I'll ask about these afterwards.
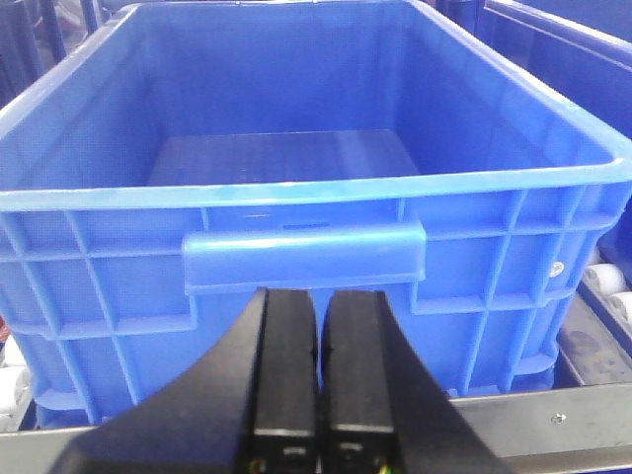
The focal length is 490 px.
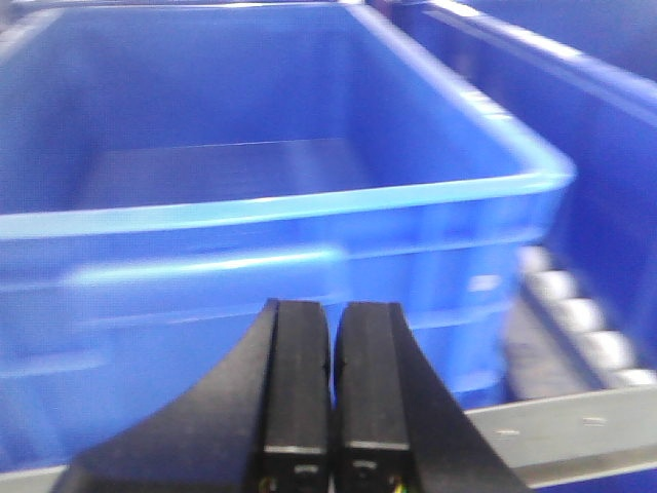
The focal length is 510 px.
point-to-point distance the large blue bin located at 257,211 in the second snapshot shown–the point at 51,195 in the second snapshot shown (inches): 12.3
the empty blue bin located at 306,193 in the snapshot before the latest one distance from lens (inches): 7.7
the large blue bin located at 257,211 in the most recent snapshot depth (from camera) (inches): 7.5
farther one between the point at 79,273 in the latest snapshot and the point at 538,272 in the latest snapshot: point at 538,272 in the latest snapshot
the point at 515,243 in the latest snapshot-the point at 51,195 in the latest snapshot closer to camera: point at 515,243 in the latest snapshot
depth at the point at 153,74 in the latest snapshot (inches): 21.7
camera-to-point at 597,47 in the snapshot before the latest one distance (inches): 15.5
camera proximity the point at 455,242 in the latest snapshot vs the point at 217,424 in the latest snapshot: point at 217,424 in the latest snapshot
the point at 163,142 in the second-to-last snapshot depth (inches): 23.1
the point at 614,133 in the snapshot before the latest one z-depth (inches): 9.7
